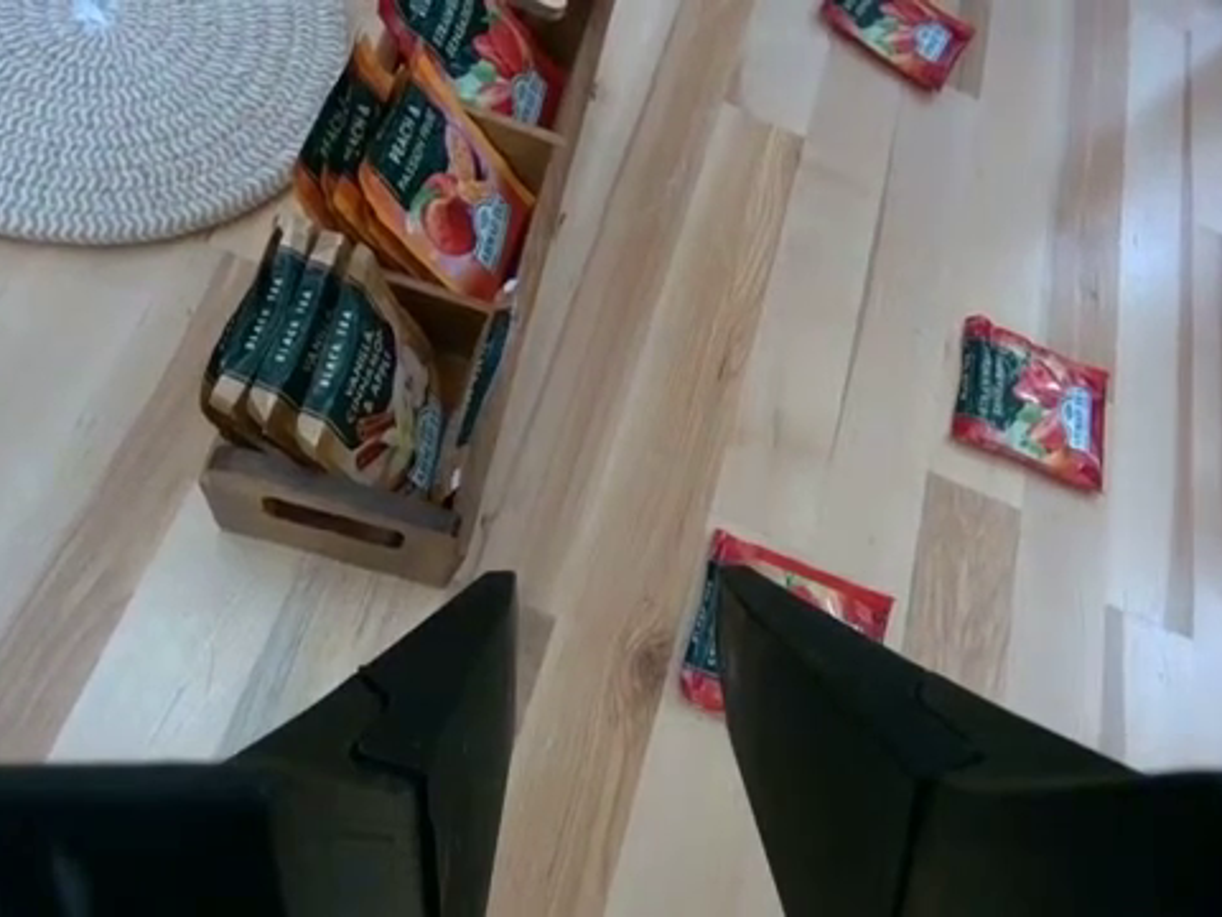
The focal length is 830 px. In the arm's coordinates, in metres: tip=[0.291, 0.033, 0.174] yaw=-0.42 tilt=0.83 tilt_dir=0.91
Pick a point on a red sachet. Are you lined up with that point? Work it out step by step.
Red sachet: pixel (1032, 403)
Where the gripper would land if lowered straight down: (446, 757)
Gap right in the picture ≈ 0.253 m
Gap up in the picture ≈ 0.152 m
Picture right, in the arm's axes = (cos(yaw), sin(yaw)) = (cos(-0.42), sin(-0.42)) = (0.913, -0.408)
Picture up, in the arm's axes = (-sin(yaw), cos(yaw)) = (0.408, 0.913)
Move = gap right × picture right + gap up × picture up = 0.253 × (0.913, -0.408) + 0.152 × (0.408, 0.913) = (0.293, 0.036) m
Goal = tip + move = (0.291, 0.033) + (0.293, 0.036) = (0.584, 0.069) m
Length of the move = √(0.293² + 0.036²) = 0.295 m
Lined up (within 0.02 m)? 0.295 ≥ 0.02, so no
